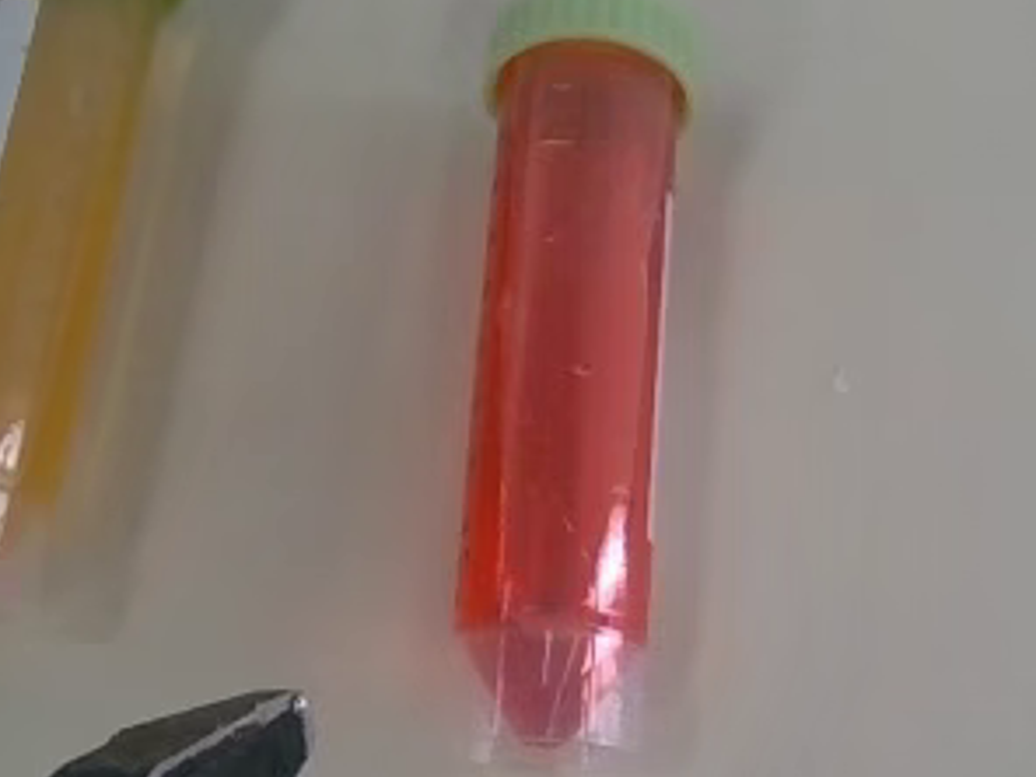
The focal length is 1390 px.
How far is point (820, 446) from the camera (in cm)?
24.4
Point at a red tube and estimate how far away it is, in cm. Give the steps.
Location: (568, 397)
Edges: (475, 359), (660, 372)
Size in the image = sqrt((660 - 475)^2 + (372 - 359)^2) = 185 px
Real size ≈ 2.9 cm
Distance = focal length * real size / size in the image = 1390 * 2.9 / 185 = 21.8 cm
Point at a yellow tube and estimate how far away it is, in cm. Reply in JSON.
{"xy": [15, 215], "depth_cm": 19.9}
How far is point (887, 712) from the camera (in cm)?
23.0
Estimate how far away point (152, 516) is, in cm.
21.6
